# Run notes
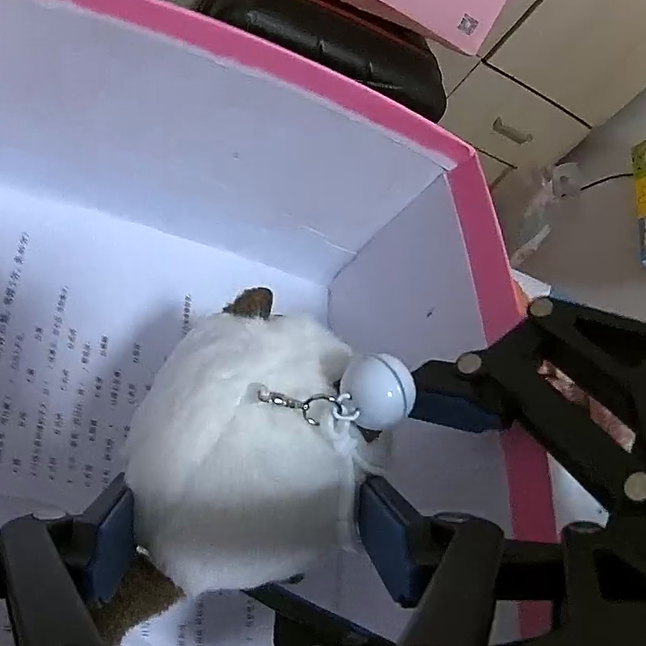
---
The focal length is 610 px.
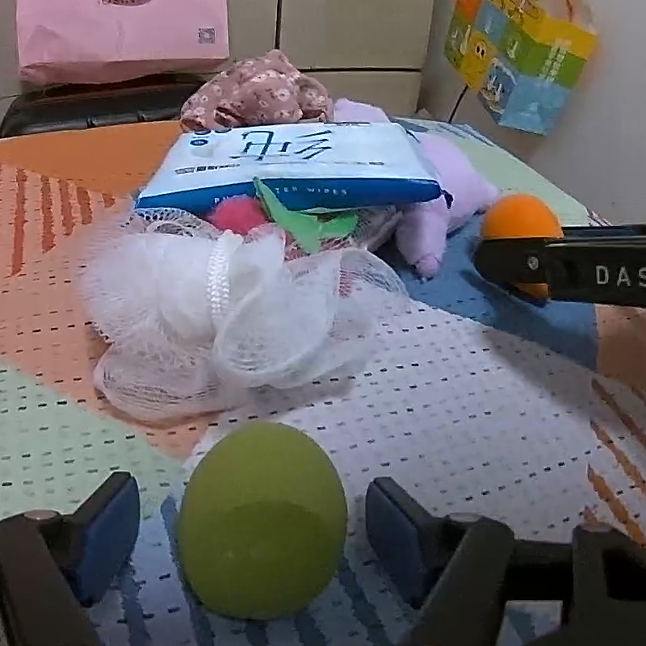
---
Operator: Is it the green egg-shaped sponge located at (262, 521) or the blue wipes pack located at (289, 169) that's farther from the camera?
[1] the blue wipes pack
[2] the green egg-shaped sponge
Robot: [1] the blue wipes pack
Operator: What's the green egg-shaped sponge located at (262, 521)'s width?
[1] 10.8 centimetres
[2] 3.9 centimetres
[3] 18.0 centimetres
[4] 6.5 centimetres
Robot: [2] 3.9 centimetres
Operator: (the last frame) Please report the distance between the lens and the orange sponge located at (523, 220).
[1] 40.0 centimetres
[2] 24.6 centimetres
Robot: [2] 24.6 centimetres
